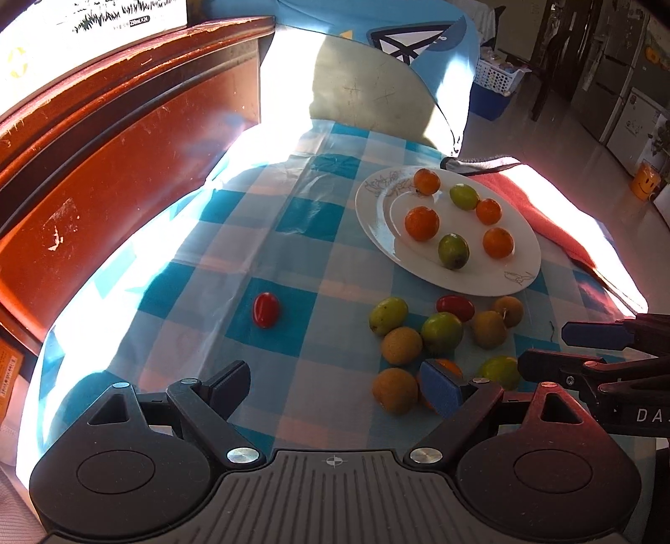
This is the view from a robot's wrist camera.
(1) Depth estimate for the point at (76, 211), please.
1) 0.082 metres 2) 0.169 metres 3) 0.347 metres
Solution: 2) 0.169 metres
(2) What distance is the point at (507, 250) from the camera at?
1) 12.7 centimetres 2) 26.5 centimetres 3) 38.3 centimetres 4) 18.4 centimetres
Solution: 2) 26.5 centimetres
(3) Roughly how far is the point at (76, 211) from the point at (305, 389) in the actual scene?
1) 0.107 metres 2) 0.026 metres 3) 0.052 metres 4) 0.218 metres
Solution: 4) 0.218 metres
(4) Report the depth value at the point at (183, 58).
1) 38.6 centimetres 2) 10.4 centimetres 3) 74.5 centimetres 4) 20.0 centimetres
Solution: 4) 20.0 centimetres
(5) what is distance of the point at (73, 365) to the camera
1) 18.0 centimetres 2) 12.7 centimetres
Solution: 1) 18.0 centimetres
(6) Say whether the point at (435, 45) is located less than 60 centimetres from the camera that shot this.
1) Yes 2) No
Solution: 1) Yes
